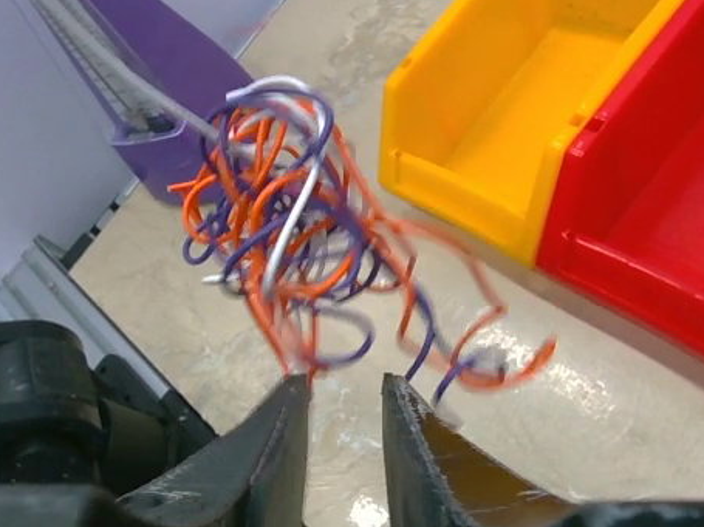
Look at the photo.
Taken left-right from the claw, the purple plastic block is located 11.7 centimetres to the left.
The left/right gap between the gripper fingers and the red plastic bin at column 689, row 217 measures 18.0 centimetres to the right.
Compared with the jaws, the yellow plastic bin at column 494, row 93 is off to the right.
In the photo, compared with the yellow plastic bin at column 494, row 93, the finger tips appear lower.
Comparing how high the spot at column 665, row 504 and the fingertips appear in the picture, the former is lower.
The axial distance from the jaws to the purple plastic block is 34.0 centimetres.
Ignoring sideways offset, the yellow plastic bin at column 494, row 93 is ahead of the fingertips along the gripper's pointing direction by 28.8 centimetres.
